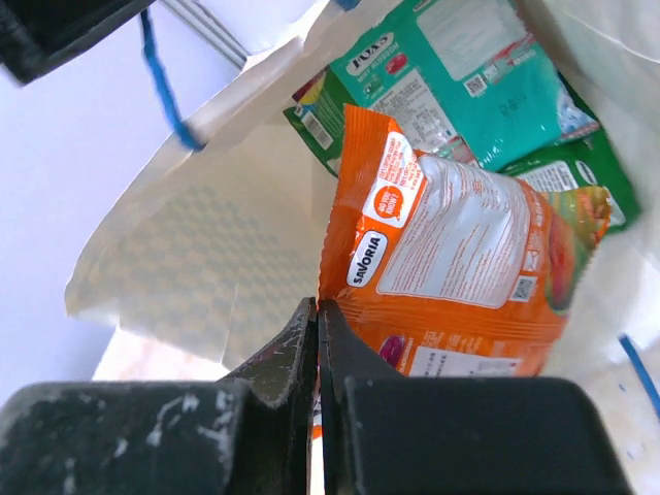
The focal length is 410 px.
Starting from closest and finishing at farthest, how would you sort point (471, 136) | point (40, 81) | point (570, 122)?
1. point (570, 122)
2. point (471, 136)
3. point (40, 81)

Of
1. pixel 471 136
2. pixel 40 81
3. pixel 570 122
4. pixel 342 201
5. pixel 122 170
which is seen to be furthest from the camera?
pixel 122 170

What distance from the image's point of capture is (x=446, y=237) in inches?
5.86

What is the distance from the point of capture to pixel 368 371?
82 millimetres

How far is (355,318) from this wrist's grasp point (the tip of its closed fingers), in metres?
0.01

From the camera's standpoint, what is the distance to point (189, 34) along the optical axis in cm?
77.0

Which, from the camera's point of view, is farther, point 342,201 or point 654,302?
point 654,302

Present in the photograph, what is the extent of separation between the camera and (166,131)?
76.5 centimetres

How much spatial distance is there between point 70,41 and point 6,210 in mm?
663

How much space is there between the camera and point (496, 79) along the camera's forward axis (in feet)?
0.93

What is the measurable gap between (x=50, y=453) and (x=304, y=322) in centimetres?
8.7

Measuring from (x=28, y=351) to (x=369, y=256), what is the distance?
0.76 m

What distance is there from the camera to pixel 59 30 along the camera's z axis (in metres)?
0.12

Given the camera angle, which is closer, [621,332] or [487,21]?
[621,332]

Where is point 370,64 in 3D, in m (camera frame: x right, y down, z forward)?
(0.032, -0.149, 0.320)

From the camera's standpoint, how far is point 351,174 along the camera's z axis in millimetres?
129

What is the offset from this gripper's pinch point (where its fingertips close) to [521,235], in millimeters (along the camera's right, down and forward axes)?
(79, -26, 10)

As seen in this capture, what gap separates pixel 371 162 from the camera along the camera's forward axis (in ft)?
0.43

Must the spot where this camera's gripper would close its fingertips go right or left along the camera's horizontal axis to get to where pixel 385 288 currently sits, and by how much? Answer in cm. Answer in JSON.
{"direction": "right", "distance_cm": 2.4}

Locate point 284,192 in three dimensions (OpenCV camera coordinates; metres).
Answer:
(-0.049, -0.063, 0.431)

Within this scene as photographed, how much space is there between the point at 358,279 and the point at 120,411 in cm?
11.3

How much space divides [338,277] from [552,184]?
0.669ft

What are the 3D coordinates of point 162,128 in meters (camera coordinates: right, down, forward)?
(-0.316, -0.232, 0.758)

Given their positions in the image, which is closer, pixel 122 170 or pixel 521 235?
pixel 521 235

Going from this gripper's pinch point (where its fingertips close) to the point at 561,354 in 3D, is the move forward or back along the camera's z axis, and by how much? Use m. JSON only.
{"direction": "forward", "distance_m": 0.106}

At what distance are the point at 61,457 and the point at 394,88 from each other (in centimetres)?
32.6

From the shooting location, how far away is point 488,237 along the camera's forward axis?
0.15 m
